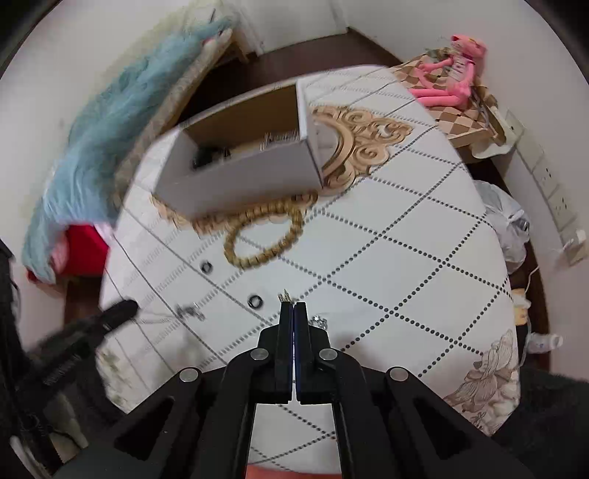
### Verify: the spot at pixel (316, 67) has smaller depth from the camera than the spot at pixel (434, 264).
nope

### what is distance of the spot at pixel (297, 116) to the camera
Around 0.26 m.

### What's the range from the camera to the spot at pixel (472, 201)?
Roughly 0.17 m.

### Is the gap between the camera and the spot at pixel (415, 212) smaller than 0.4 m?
yep

